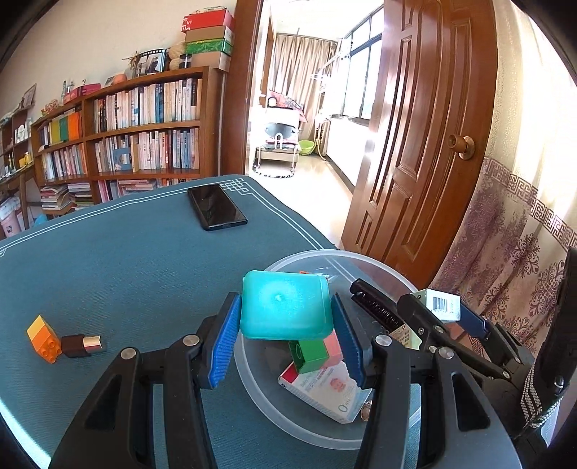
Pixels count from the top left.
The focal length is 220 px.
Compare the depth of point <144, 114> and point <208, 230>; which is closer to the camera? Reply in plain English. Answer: Closer: point <208, 230>
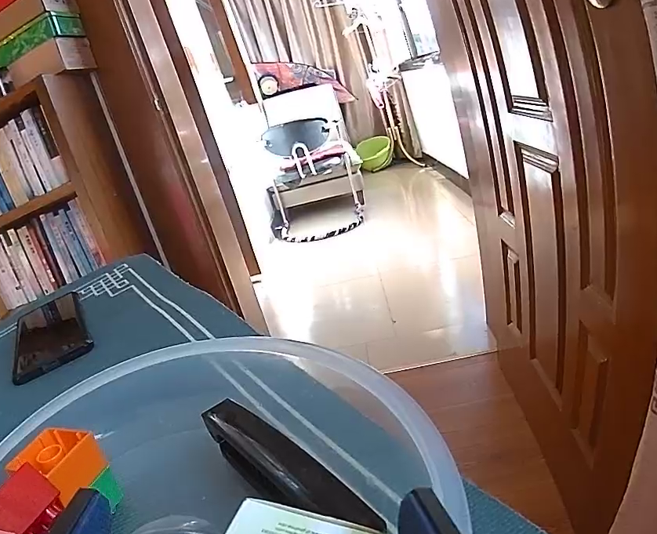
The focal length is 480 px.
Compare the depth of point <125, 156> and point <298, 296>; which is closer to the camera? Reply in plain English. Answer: Closer: point <125, 156>
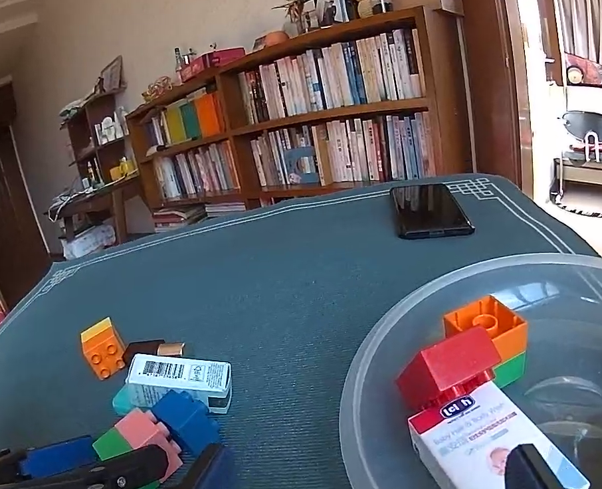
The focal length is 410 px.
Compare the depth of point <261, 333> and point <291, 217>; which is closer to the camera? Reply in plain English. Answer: Closer: point <261, 333>
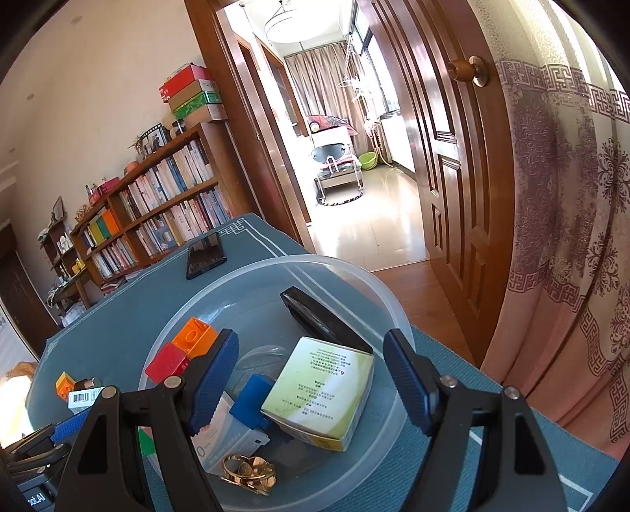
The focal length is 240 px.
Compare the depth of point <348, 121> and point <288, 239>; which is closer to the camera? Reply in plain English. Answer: Closer: point <288, 239>
